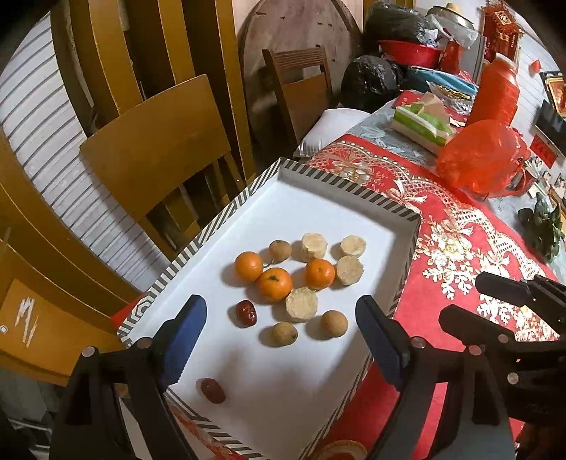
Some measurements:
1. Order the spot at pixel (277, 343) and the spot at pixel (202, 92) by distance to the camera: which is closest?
Pretty sure it's the spot at pixel (277, 343).
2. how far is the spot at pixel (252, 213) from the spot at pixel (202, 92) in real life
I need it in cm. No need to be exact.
Looks like 45 centimeters.
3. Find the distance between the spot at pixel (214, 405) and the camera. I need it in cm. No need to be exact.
Roughly 16 centimeters from the viewpoint.
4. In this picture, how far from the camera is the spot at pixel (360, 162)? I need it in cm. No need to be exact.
Around 37 centimeters.
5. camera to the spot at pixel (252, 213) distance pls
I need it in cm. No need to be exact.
I'd say 30 centimeters.
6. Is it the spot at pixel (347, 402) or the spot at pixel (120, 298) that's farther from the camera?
Farther: the spot at pixel (120, 298)
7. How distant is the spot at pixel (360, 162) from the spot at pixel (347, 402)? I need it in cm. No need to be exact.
Around 37 centimeters, point to point.
